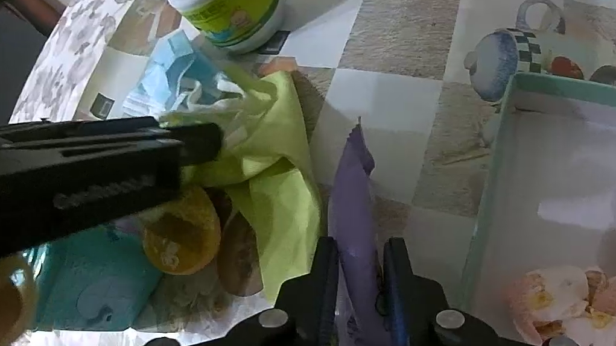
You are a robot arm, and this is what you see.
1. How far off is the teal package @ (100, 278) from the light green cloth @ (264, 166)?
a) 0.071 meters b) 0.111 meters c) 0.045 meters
b
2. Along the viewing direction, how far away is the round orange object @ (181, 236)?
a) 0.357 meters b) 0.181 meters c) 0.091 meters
b
